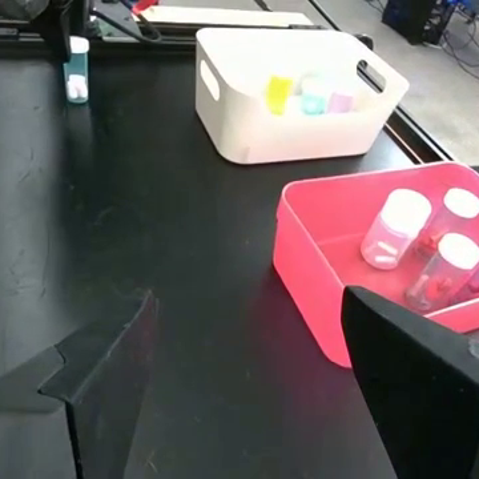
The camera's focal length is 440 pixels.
Measured at the fingertips, my distance to the red bin seen at (326, 288) is 0.172 m.
Measured at the fingertips, my distance to the whitish bin seen at (245, 127) is 0.315 m.
